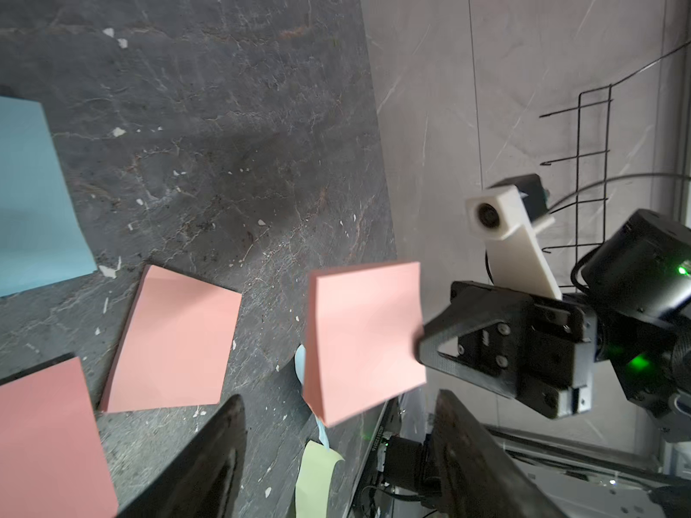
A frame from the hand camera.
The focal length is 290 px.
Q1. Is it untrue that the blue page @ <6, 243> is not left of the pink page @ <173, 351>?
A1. Yes

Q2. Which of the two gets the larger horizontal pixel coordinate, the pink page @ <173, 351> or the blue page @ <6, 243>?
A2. The pink page

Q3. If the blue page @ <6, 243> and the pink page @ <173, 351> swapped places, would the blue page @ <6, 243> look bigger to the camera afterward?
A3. No

